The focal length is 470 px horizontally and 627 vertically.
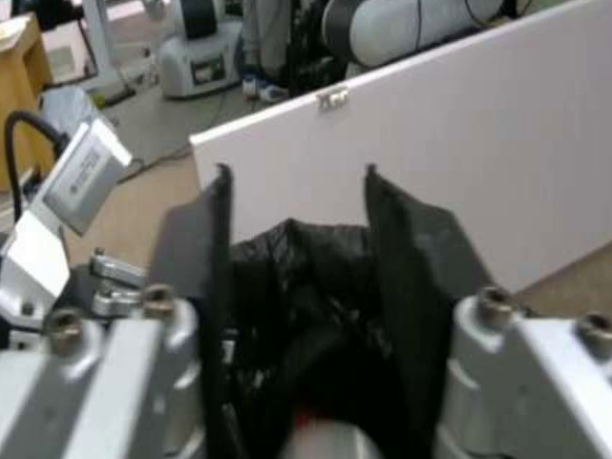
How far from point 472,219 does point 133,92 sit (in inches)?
80.86

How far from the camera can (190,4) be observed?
2.052 m

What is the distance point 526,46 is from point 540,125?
0.389ft

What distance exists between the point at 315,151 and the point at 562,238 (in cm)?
56.9

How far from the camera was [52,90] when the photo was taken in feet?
6.186

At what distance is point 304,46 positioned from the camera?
1.920 meters

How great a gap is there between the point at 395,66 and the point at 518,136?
10.68 inches

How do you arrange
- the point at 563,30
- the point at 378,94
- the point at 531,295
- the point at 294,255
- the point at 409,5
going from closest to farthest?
the point at 294,255 → the point at 378,94 → the point at 563,30 → the point at 531,295 → the point at 409,5

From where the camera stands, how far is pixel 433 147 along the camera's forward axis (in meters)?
0.777

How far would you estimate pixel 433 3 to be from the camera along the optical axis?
1311 millimetres

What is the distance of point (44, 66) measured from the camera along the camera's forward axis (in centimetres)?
201.3

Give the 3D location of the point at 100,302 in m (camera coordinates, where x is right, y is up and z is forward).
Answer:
(-0.111, -0.030, 0.245)

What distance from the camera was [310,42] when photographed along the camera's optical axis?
6.314 ft

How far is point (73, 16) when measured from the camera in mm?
2522

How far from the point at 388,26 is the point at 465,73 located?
22.36 inches

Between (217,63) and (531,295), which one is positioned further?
(217,63)

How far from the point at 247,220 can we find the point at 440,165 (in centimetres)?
33.5

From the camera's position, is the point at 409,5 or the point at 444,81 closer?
the point at 444,81

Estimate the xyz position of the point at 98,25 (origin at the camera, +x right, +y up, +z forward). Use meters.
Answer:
(-1.085, 0.804, 2.338)

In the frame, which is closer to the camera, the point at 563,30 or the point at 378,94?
the point at 378,94

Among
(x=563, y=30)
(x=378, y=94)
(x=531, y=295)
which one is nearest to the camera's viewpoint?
(x=378, y=94)

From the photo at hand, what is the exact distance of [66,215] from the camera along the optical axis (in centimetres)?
23.9

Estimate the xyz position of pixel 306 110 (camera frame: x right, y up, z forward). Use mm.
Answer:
(0, 129, 670)
